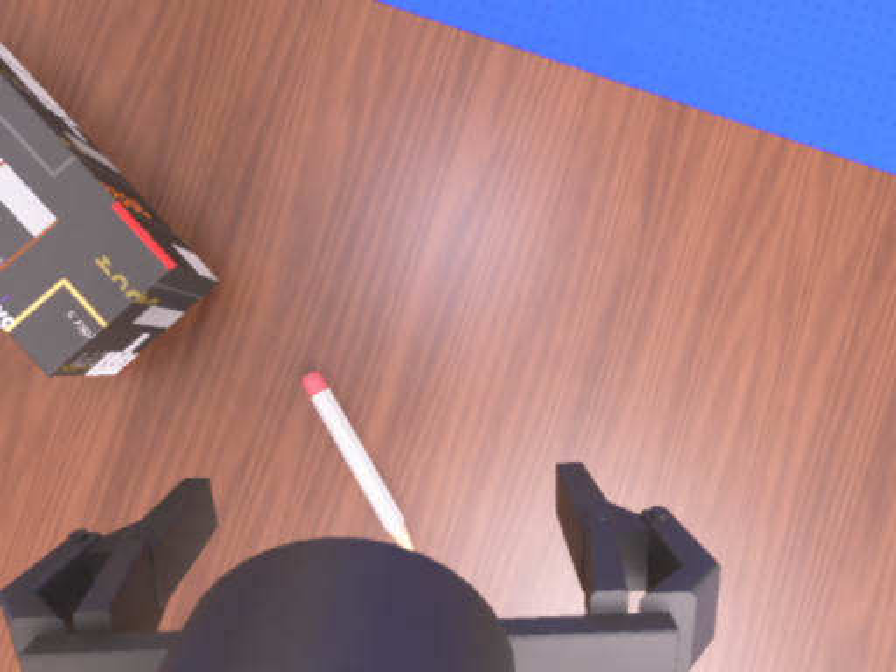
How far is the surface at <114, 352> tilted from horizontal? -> About 90 deg
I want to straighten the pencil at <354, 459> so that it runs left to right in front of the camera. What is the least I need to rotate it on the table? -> About 60 deg
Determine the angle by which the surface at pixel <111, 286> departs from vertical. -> About 90 deg
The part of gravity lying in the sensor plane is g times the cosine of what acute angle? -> About 87 deg
